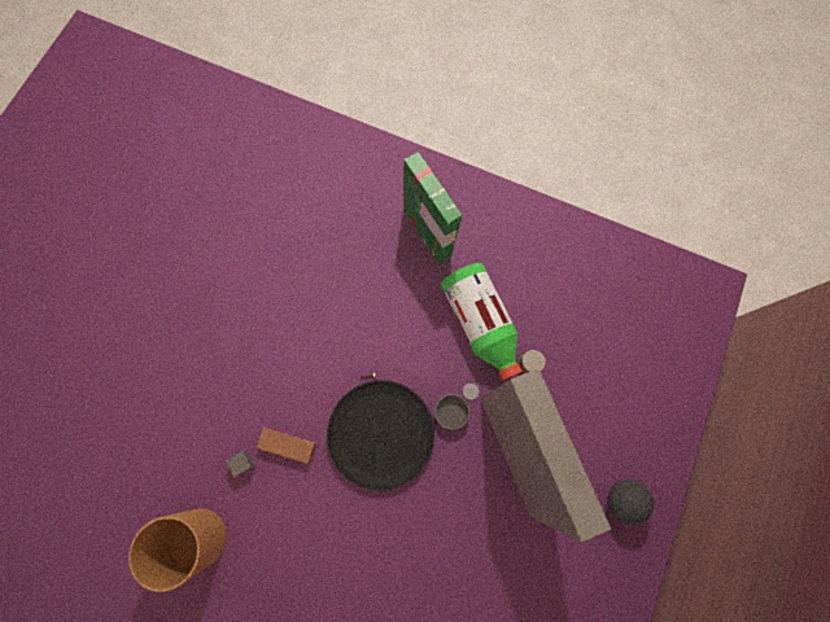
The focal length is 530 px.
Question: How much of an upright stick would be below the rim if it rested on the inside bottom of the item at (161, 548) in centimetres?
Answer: 9.9

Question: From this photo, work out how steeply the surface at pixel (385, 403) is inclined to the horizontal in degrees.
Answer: 0

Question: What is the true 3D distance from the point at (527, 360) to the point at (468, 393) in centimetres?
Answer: 9.5

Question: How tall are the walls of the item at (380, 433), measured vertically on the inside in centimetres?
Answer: 1.0

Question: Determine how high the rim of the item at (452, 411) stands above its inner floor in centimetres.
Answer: 1.5

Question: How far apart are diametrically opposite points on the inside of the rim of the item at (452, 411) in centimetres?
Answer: 4.5

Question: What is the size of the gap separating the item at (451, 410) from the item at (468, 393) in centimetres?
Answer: 0.6

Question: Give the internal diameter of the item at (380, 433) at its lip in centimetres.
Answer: 14.3

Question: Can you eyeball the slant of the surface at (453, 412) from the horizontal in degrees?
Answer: 0

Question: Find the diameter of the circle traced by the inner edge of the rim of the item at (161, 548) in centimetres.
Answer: 7.4

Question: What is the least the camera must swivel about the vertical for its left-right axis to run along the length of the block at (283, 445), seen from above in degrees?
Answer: 16

